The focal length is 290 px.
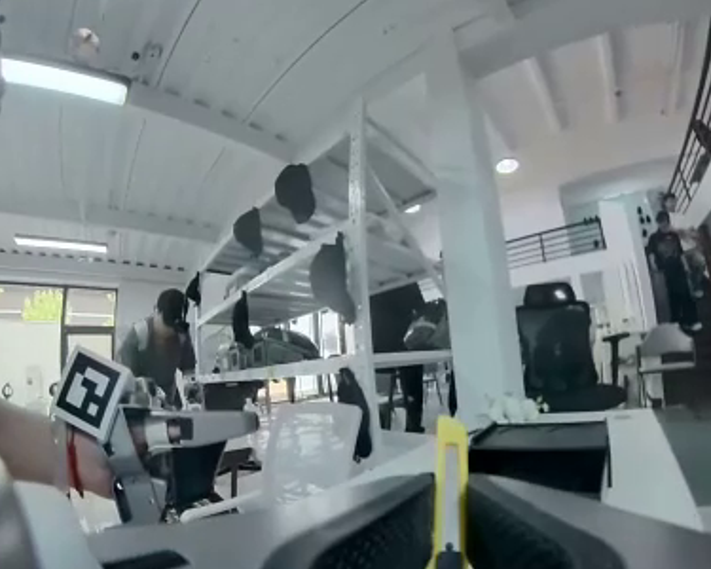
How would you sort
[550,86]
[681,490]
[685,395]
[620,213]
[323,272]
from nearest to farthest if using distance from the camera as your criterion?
[681,490] → [323,272] → [685,395] → [620,213] → [550,86]

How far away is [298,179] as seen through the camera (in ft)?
3.835

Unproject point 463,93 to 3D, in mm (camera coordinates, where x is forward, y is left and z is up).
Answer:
(1245, -456, 962)

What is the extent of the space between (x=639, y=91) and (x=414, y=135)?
5.429 metres

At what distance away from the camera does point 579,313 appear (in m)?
1.377

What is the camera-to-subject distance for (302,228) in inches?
70.93

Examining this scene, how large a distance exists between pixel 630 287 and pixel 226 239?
3616mm

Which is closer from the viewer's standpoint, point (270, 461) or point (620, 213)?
point (270, 461)

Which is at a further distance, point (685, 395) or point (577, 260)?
point (577, 260)

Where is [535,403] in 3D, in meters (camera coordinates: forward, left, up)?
(0.698, -0.535, -0.361)

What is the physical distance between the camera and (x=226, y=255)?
80.94 inches

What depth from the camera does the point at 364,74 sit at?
6.048 feet

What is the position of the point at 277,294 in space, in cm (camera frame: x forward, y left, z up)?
(158.1, 41.1, -4.9)

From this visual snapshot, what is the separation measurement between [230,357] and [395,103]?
201.3cm

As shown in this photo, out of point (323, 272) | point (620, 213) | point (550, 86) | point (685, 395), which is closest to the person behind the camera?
point (323, 272)

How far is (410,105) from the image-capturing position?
1820 millimetres

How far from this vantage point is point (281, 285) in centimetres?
142.3

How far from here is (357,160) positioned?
98.3 centimetres

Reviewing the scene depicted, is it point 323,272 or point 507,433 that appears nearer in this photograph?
point 507,433

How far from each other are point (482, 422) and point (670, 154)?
6.742m

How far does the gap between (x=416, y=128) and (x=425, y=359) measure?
5.789ft

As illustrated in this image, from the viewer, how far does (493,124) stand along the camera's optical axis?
5314 millimetres

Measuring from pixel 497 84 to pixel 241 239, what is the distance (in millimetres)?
5639
